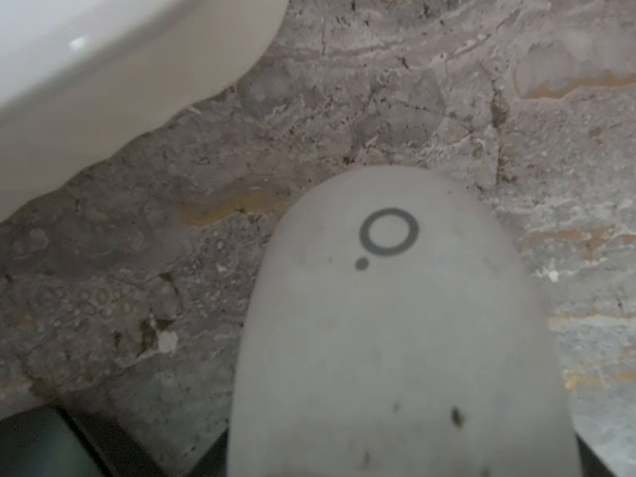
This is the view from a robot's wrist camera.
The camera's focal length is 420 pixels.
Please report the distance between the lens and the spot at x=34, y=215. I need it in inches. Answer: 5.3 inches
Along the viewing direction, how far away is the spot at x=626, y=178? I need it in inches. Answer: 4.7 inches
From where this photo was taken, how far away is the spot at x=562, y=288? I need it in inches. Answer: 4.8 inches
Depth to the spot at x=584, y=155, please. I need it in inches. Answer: 4.7 inches
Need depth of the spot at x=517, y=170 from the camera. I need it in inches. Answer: 4.8 inches
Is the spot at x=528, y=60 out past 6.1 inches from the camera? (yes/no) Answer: no
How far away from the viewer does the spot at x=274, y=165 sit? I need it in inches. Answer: 5.0 inches
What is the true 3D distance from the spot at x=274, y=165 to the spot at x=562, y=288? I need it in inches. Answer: 3.8 inches
